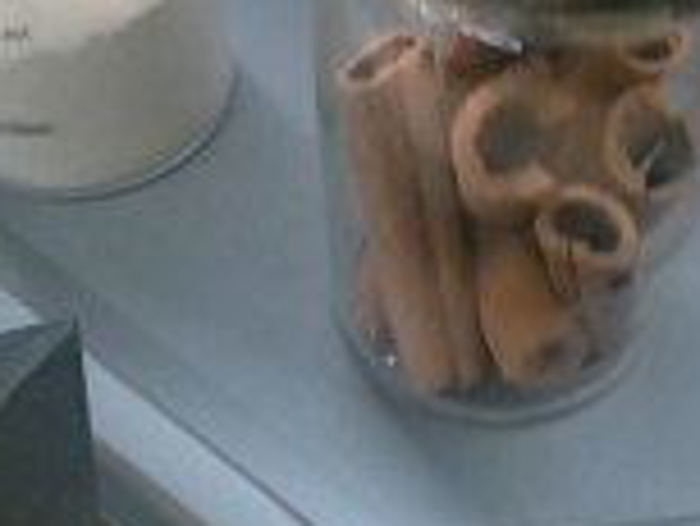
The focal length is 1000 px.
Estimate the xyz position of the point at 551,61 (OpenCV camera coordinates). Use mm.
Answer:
(22, -22, 106)

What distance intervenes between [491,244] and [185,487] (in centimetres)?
5.3

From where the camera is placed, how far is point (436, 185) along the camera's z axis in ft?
0.412

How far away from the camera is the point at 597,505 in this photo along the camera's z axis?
0.494 feet

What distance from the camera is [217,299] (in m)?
0.175

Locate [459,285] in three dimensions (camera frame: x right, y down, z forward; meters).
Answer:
(0.016, 0.003, 0.138)

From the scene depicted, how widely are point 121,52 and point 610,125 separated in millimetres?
86

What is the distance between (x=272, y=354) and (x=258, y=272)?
1.7cm

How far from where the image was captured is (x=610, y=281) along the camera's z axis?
0.442 feet

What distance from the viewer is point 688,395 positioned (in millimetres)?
161

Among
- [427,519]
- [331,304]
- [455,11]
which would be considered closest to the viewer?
[455,11]

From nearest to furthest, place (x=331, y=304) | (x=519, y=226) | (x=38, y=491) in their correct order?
1. (x=38, y=491)
2. (x=519, y=226)
3. (x=331, y=304)

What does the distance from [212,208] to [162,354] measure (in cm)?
3.0

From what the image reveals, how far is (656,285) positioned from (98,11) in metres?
0.095

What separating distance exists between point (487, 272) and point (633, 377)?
45 millimetres

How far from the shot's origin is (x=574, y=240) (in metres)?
0.127

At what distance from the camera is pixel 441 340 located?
0.147 meters

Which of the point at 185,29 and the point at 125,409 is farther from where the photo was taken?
the point at 185,29

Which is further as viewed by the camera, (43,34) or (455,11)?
(43,34)

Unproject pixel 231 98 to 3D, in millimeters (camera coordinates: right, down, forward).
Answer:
(-23, -32, 199)

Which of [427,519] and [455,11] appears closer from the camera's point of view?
[455,11]

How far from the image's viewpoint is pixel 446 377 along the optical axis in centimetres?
15.3

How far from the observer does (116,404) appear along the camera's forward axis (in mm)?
143
